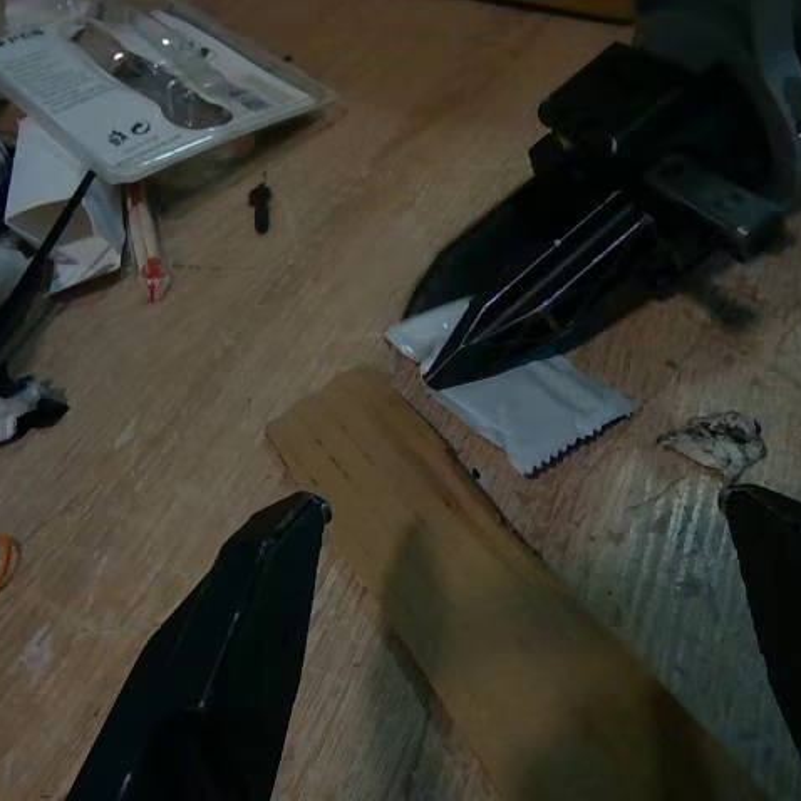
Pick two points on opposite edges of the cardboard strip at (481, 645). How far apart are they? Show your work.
Physical size ≈ 3.9 cm
Endpoints: (431, 691), (556, 578)
Apparent size = √((556 - 431)² + (691 - 578)²) = 169 px
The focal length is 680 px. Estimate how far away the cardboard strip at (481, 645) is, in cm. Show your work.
Depth = focal length · physical size / apparent size = 680 · 3.9 / 169 = 15.7 cm
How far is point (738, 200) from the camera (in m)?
0.168
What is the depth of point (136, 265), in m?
0.271
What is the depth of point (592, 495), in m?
0.181
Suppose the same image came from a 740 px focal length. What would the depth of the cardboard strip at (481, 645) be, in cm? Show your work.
Depth = focal length · physical size / apparent size = 740 · 3.9 / 169 = 17.1 cm
